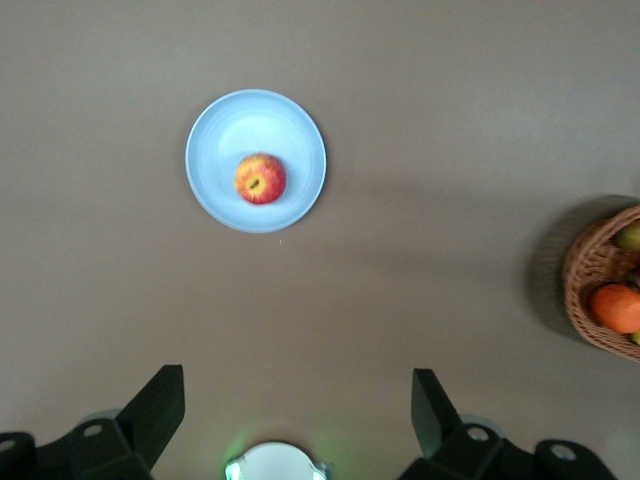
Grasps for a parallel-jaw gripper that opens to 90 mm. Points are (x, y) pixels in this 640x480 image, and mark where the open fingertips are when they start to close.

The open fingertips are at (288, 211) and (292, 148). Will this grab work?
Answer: No

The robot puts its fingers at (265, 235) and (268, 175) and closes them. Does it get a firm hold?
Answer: No

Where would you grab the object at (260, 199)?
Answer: [[239, 153], [282, 202]]

